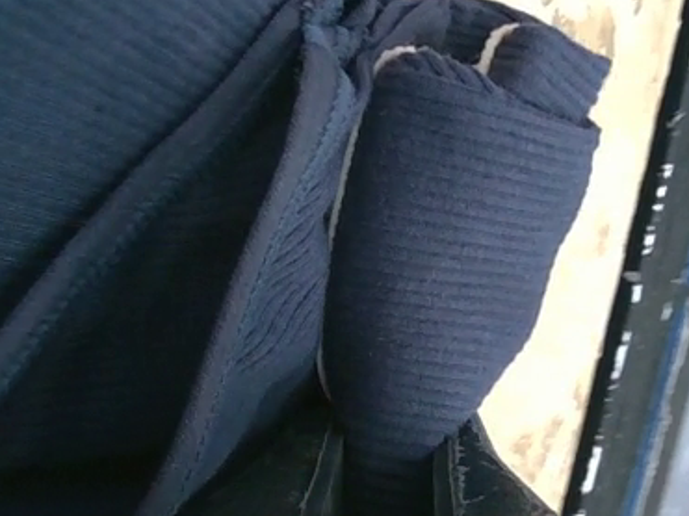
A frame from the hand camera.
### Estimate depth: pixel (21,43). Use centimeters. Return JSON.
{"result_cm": 8.8}

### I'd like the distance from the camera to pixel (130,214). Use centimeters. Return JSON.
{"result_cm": 10.1}

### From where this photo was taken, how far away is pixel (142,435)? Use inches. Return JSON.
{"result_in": 4.4}

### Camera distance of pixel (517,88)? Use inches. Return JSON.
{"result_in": 4.3}

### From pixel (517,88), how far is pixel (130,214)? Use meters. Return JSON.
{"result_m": 0.054}

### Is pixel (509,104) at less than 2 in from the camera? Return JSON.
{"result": false}

